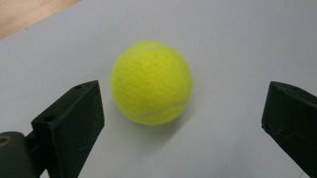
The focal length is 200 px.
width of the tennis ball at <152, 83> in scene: 6 centimeters
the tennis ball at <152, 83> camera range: 13 centimeters
